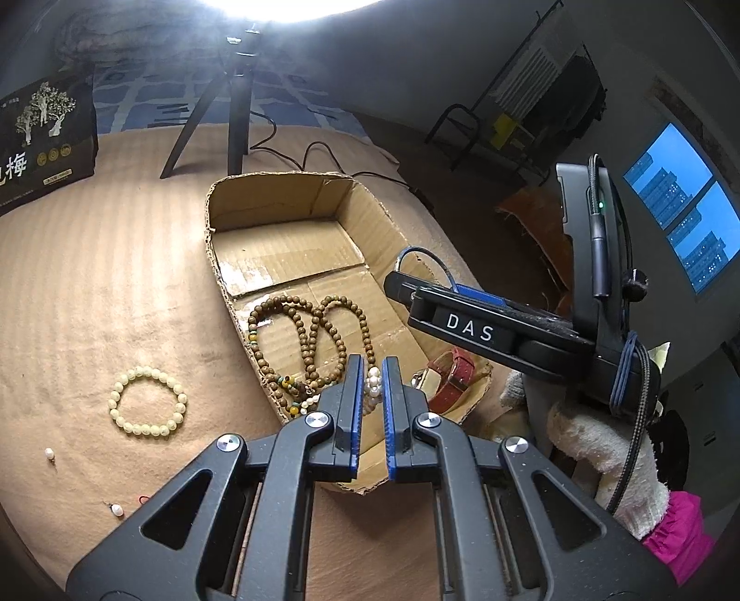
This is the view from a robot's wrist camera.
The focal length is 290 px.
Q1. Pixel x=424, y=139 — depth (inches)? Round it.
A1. 69

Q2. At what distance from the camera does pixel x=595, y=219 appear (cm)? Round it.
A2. 9

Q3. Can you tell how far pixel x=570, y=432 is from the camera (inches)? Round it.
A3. 3

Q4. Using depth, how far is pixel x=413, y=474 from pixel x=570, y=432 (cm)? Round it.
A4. 7

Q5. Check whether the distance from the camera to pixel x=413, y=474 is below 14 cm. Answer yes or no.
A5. yes

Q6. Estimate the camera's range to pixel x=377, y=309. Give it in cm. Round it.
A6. 29

